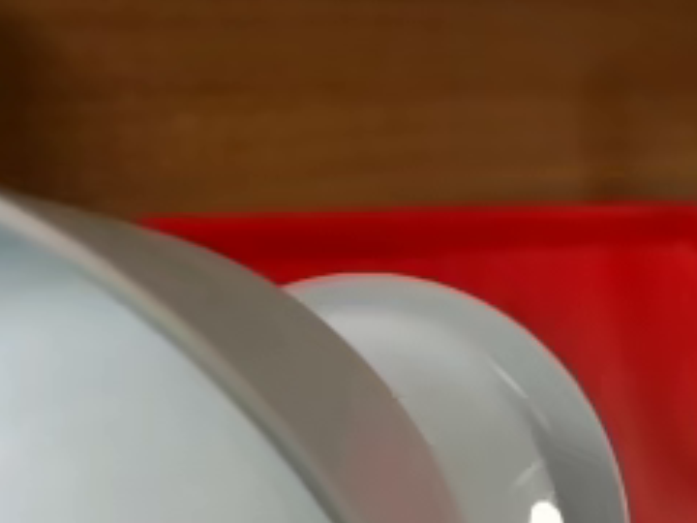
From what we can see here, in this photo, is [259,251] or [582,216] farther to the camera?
[582,216]

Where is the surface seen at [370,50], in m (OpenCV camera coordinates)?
(0.009, -0.078, 0.360)

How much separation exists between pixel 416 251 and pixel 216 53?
9.7cm

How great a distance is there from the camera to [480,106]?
1.215 feet

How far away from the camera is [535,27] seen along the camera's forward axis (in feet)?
1.27

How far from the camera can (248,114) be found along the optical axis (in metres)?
0.34

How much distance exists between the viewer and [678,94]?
40.5 cm

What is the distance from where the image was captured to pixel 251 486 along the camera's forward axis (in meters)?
0.11

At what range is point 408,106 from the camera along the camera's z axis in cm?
35.9

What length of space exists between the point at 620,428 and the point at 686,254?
0.08 metres

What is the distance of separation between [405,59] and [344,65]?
25 mm

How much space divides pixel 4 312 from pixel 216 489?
3.1cm

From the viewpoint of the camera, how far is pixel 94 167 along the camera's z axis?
31.7cm

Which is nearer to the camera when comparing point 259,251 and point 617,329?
point 259,251

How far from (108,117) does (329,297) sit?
3.63 inches

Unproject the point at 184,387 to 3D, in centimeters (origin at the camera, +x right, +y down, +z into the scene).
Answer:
(-1.9, 1.5, 11.2)

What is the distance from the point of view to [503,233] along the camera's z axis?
352 mm

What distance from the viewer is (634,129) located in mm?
392

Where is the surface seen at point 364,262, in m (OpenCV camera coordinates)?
(0.007, 0.001, 0.337)

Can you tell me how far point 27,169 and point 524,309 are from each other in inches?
6.92
